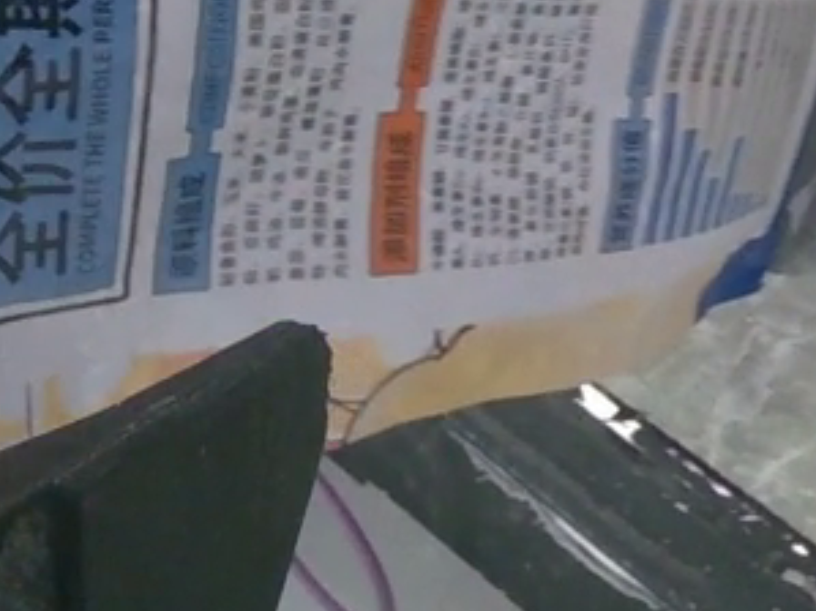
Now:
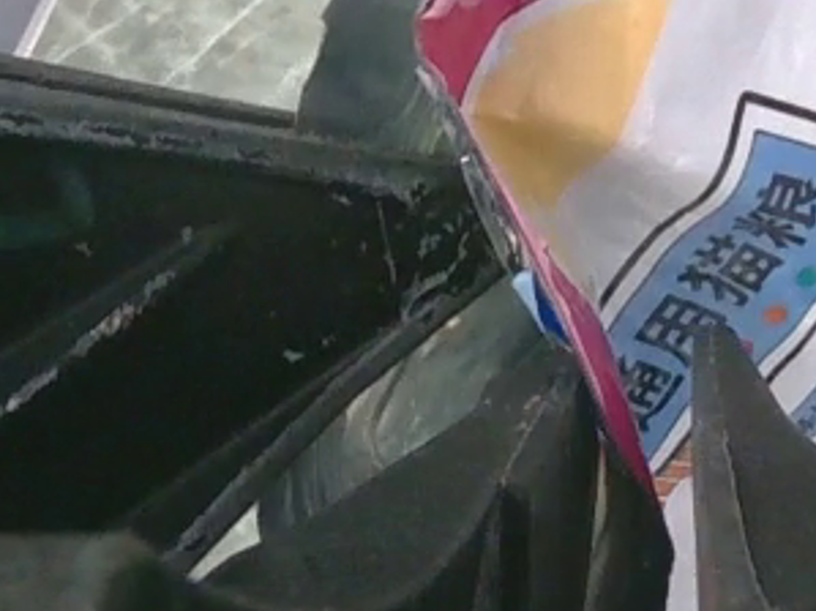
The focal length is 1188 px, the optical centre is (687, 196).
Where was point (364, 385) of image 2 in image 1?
out of view
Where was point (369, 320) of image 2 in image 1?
out of view
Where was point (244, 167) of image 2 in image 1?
out of view
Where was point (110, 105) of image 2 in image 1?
out of view
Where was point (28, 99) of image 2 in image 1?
out of view
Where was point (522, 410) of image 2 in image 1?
on the gripper
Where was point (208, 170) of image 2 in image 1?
out of view
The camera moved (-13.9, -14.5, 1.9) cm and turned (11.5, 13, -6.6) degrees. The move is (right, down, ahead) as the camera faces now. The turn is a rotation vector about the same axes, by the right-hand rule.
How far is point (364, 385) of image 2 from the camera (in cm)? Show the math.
Same point in image 1: out of view, so can't triangulate
Depth ≈ 13.3 cm
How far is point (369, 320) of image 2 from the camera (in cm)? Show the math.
Same point in image 1: out of view, so can't triangulate
Depth ≈ 13.3 cm
